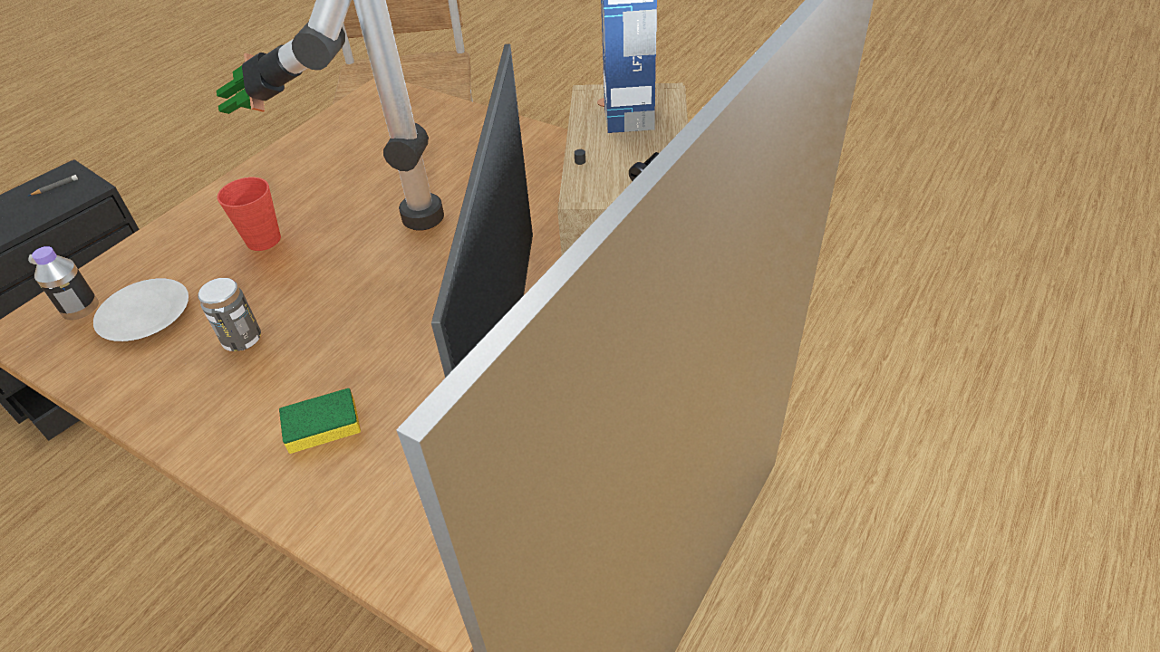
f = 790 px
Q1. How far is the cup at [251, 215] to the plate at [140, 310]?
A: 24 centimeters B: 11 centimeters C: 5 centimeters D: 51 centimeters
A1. A

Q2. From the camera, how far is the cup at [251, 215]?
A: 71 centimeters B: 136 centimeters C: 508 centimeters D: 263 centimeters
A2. B

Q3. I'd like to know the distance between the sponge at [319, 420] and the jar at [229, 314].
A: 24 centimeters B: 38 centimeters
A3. A

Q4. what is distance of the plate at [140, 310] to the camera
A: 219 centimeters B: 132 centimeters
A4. B

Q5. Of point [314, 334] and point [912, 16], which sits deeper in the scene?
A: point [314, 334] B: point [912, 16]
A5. B

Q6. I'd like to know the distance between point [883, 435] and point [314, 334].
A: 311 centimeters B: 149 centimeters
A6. B

